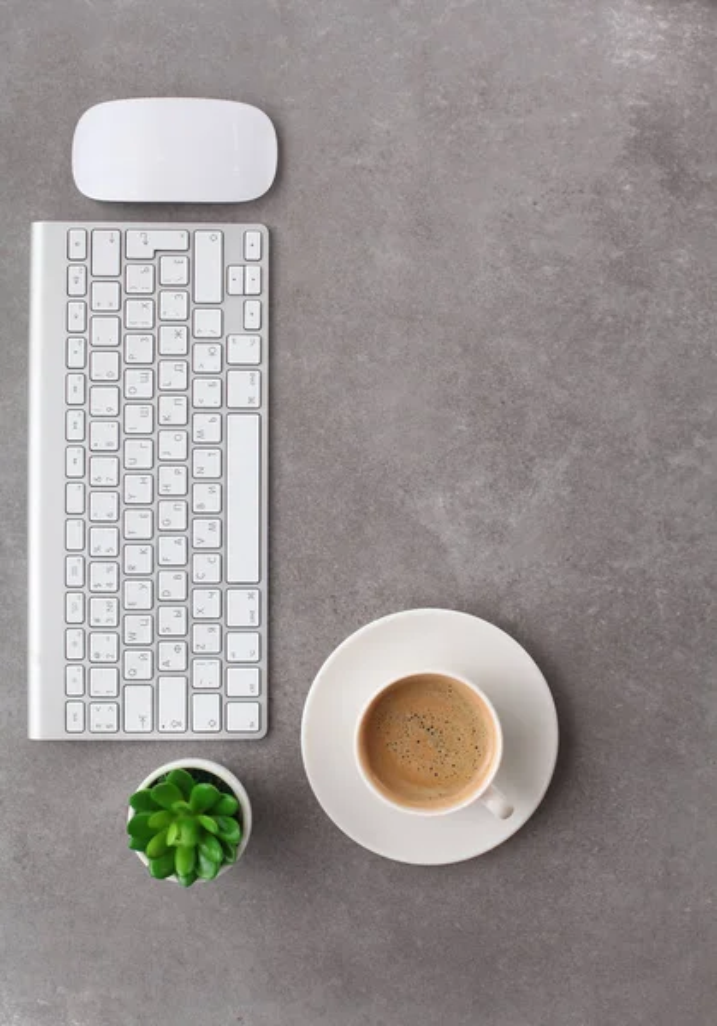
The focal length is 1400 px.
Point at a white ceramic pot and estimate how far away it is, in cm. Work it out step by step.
Position in the image: (230, 785)
Endpoints: (171, 763), (243, 852)
Apparent size = sqrt((243 - 171)**2 + (852 - 763)**2) = 114 px
Physical size ~ 6.2 cm
Distance from the camera = focal length * physical size / apparent size = 1400 * 6.2 / 114 = 76.1 cm
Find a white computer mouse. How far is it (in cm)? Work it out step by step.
Position in the image: (173, 151)
Endpoints: (72, 151), (276, 151)
Apparent size = 276 - 72 = 204 px
Physical size ~ 11.1 cm
Distance from the camera = focal length * physical size / apparent size = 1400 * 11.1 / 204 = 76.2 cm
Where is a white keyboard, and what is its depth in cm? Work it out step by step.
Position in the image: (148, 484)
Endpoints: (148, 736), (153, 228)
Apparent size = sqrt((153 - 148)**2 + (736 - 228)**2) = 508 px
Physical size ~ 27.8 cm
Distance from the camera = focal length * physical size / apparent size = 1400 * 27.8 / 508 = 76.6 cm
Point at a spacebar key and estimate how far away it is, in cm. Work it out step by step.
Position in the image: (243, 498)
Endpoints: (242, 583), (243, 414)
Apparent size = sqrt((243 - 242)**2 + (583 - 414)**2) = 169 px
Physical size ~ 9.3 cm
Distance from the camera = focal length * physical size / apparent size = 1400 * 9.3 / 169 = 77.0 cm
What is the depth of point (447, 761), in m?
0.745
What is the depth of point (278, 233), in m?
0.777
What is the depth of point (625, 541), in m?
0.781
